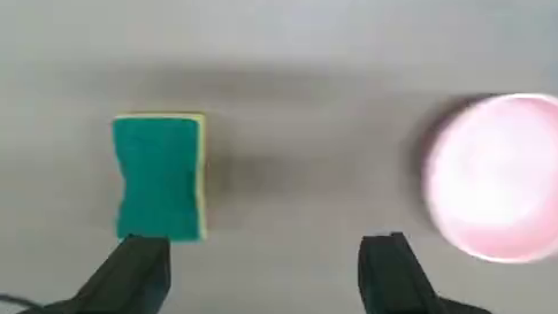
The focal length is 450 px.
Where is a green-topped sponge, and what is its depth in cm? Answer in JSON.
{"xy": [161, 175], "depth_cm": 35.4}
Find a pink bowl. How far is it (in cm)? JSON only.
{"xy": [516, 175], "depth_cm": 37.5}
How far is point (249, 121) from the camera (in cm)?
37.6
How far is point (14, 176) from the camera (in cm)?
37.7
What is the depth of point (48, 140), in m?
0.373
